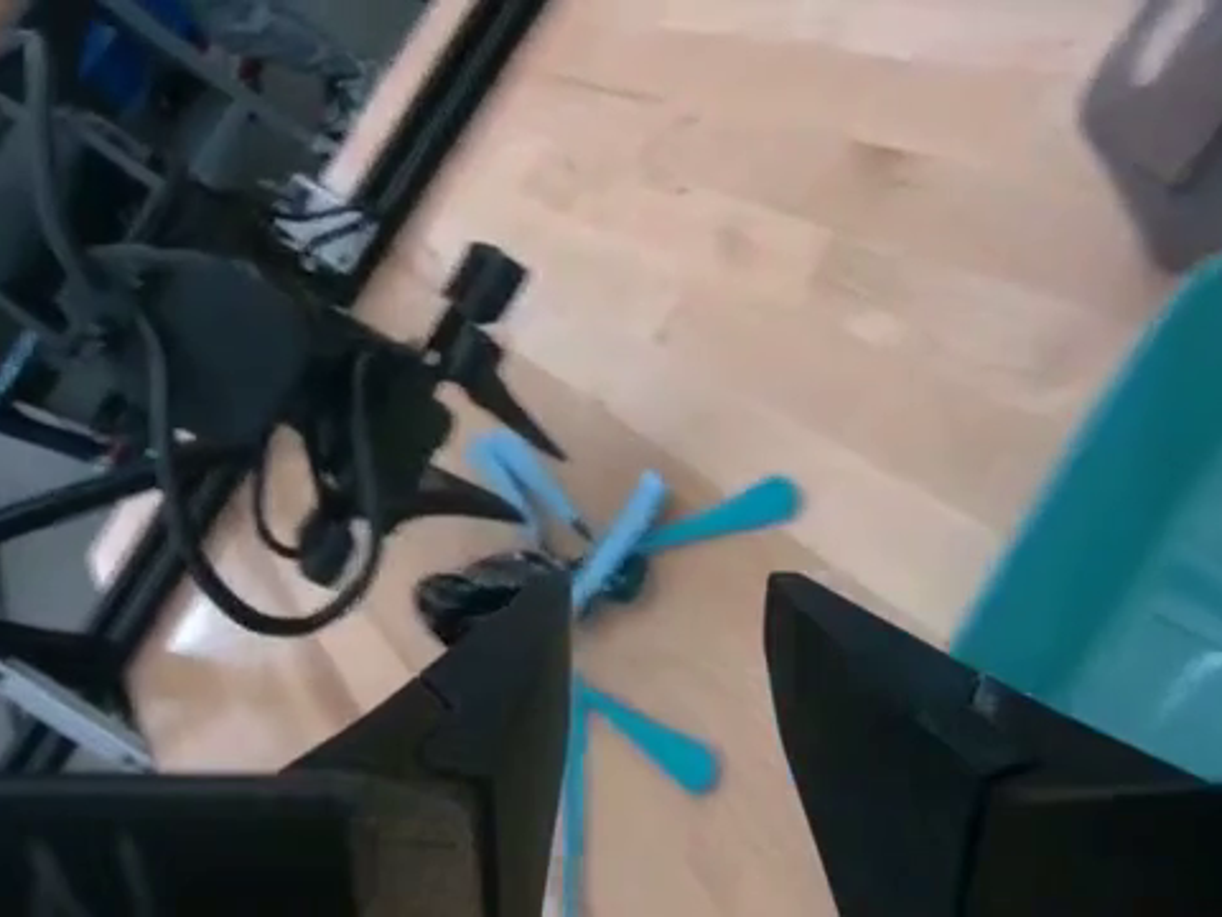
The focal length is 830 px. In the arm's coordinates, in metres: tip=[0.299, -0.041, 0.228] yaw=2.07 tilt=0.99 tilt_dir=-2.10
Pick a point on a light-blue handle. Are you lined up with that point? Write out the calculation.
Light-blue handle: at (767, 505)
Where the gripper would land if lowered vertically: (1057, 754)
Gap right in the image ~ -0.096 m
Gap up in the image ~ 0.115 m
Image right, in the arm's axes = (cos(yaw), sin(yaw)) = (cos(2.07), sin(2.07)) = (-0.479, 0.878)
Image up, in the arm's axes = (-sin(yaw), cos(yaw)) = (-0.878, -0.479)
Move = gap right * image right + gap up * image up = -0.096 * (-0.479, 0.878) + 0.115 * (-0.878, -0.479) = (-0.055, -0.139) m
Target = tip + move = (0.299, -0.041) + (-0.055, -0.139) = (0.244, -0.180) m
Distance to move = sqrt((-0.055)**2 + (-0.139)**2) = 0.149 m
Lined up (within 0.02 m)? 0.149 >= 0.02, so no
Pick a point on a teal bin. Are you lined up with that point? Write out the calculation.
Teal bin: at (1185, 615)
Where the gripper would land if lowered vertically: (1057, 754)
Gap right in the image ~ 0.048 m
Gap up in the image ~ 0.040 m
Image right, in the arm's axes = (cos(yaw), sin(yaw)) = (cos(2.07), sin(2.07)) = (-0.479, 0.878)
Image up, in the arm's axes = (-sin(yaw), cos(yaw)) = (-0.878, -0.479)
Move = gap right * image right + gap up * image up = 0.048 * (-0.479, 0.878) + 0.040 * (-0.878, -0.479) = (-0.058, 0.023) m
Target = tip + move = (0.299, -0.041) + (-0.058, 0.023) = (0.241, -0.018) m
Distance to move = sqrt((-0.058)**2 + 0.023**2) = 0.062 m
Lined up (within 0.02 m)? 0.062 >= 0.02, so no
